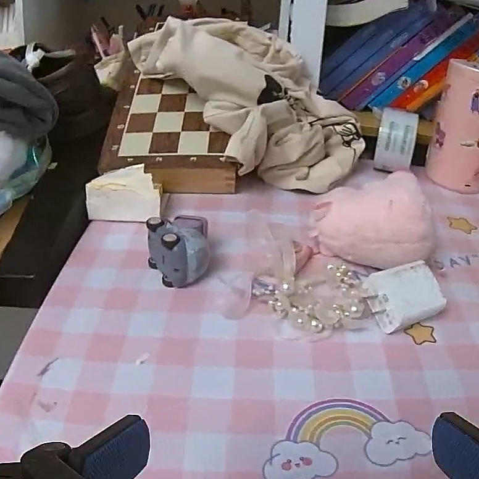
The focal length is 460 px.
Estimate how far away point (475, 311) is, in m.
0.382
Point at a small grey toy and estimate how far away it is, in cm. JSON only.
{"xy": [178, 252], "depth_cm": 34.5}
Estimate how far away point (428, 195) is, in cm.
54.6
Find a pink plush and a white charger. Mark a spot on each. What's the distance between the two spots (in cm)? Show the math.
Pink plush: pixel (378, 227), depth ~ 36.8 cm
White charger: pixel (406, 297), depth ~ 34.0 cm
Offset in the image plane ~ 6.0 cm
Depth offset = 36.8 - 34.0 = 2.8 cm
Straight-line distance = sqrt(offset in the image plane**2 + depth offset**2) = sqrt(6.0**2 + 2.8**2) = 6.6 cm
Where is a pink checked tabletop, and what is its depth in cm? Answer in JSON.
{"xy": [193, 375], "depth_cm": 30.1}
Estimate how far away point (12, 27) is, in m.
0.543
